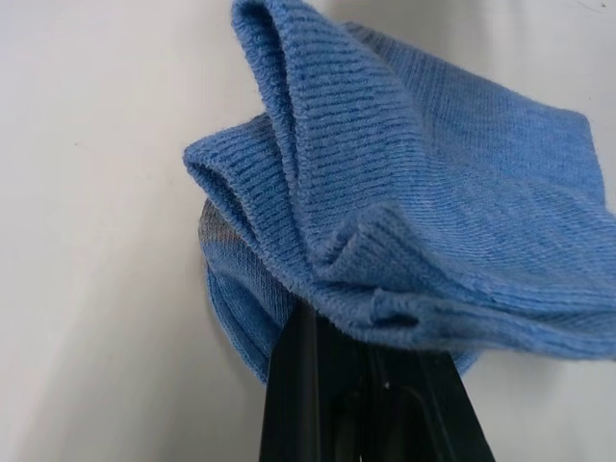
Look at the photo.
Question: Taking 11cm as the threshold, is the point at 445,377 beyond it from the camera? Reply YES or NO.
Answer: NO

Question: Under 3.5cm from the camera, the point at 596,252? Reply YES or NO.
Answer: NO

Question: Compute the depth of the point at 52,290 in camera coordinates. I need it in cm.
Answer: 11.2cm

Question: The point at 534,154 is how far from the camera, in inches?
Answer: 4.4in

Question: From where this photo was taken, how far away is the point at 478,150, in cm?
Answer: 10.6cm

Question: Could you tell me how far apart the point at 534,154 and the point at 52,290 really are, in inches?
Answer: 5.9in

